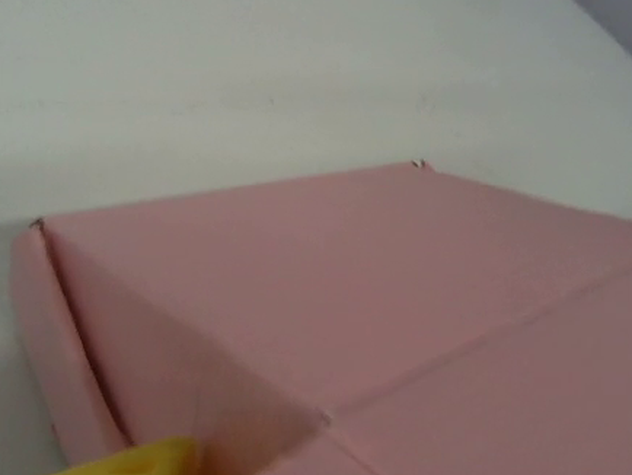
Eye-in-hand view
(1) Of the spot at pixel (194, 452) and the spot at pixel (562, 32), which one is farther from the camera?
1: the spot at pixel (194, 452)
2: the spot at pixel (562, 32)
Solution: 2
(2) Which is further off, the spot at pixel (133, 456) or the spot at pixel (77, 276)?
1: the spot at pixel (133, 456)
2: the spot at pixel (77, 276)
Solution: 2
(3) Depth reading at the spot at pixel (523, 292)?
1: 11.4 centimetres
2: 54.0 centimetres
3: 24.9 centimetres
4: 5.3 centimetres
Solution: 1
